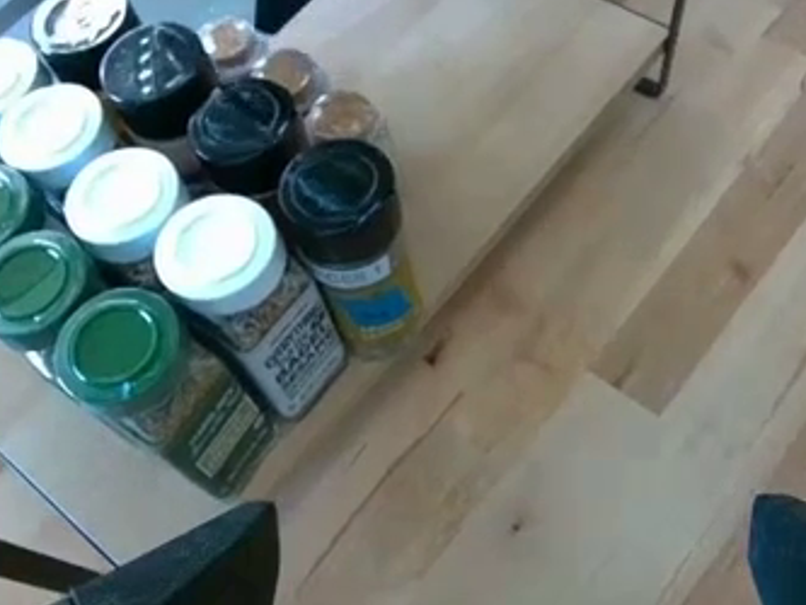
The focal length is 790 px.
If you want to line up with the white-topped spice jar at 231,274, is it a left or a right move?
Left.
How far does the arm still need to advance before the fingertips are even with the white-topped spice jar at 231,274?
Approximately 17.4 cm.
